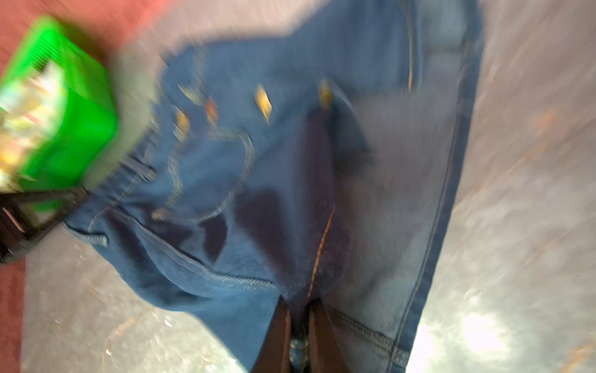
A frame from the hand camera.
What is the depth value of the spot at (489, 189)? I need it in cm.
approximately 19.0 centimetres
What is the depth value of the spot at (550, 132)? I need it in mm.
approximately 178 millimetres
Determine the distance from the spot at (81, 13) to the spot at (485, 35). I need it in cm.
approximately 66.9 centimetres
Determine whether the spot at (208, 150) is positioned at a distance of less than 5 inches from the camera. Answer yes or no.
no
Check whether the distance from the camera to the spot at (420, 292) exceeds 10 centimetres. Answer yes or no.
yes
